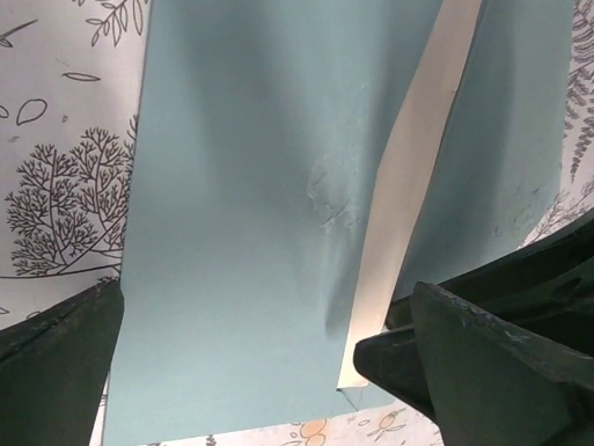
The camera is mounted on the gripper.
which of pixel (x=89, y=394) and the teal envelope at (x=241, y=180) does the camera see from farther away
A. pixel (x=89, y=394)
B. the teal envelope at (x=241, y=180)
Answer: B
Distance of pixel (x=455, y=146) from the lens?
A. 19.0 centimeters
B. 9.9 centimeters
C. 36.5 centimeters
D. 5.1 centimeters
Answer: A
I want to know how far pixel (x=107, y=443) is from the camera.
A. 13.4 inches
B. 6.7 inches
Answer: B
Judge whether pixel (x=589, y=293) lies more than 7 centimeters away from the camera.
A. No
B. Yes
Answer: B
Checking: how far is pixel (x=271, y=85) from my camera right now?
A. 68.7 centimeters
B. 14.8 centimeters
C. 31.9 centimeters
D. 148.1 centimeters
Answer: B
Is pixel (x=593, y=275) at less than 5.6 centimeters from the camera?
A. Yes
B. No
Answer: B
